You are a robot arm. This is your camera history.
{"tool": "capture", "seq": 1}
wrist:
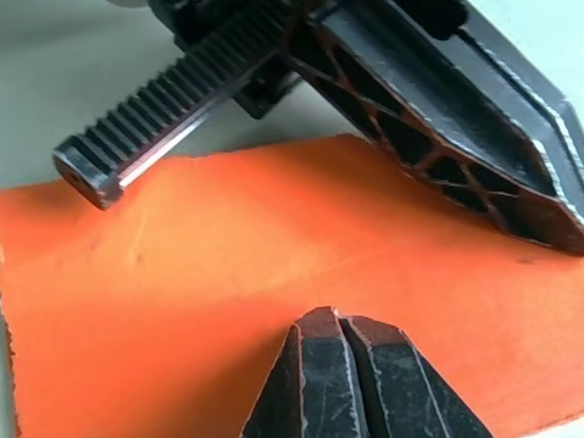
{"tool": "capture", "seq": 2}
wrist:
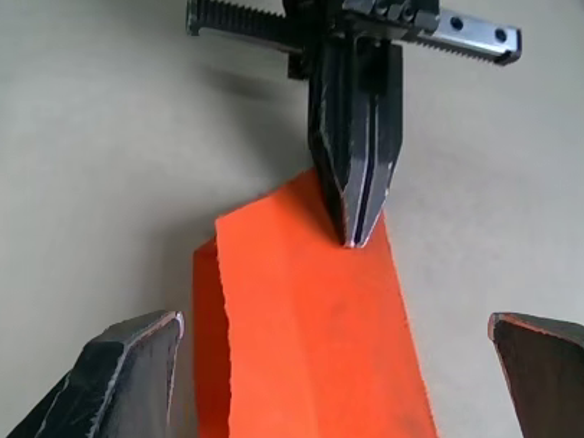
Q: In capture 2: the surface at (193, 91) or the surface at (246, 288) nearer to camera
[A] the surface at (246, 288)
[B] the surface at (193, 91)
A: [A] the surface at (246, 288)
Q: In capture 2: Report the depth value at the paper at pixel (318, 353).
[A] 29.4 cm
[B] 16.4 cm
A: [B] 16.4 cm
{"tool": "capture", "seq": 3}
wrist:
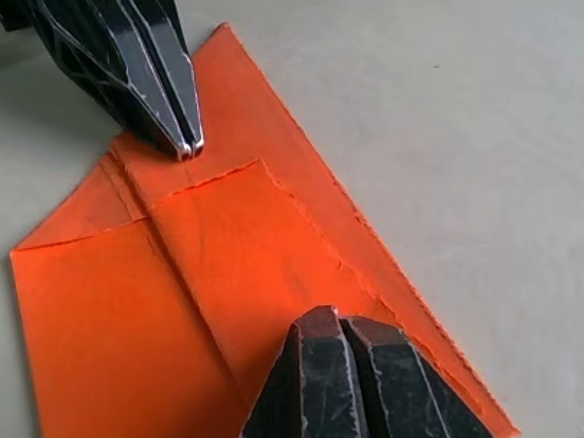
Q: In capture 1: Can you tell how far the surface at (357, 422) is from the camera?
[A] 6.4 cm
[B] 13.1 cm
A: [A] 6.4 cm
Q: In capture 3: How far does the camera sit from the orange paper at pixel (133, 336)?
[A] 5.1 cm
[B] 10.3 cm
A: [B] 10.3 cm
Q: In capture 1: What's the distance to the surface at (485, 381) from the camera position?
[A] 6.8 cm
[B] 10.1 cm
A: [B] 10.1 cm
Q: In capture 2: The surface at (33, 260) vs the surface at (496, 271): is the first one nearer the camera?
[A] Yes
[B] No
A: [A] Yes
